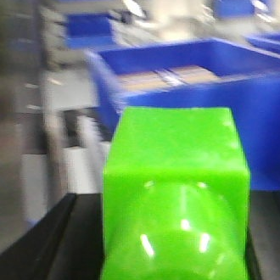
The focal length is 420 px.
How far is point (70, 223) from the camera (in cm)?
10.0
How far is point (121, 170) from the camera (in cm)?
8.9
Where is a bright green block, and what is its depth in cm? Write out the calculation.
Position in the image: (175, 204)
Edges: (103, 214), (247, 215)
Apparent size = √((247 − 103)² + (215 − 214)²) = 144 px
Physical size ≈ 3.2 cm
Depth = focal length × physical size ÷ apparent size = 420 × 3.2 ÷ 144 = 9.3 cm
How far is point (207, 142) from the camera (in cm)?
10.1
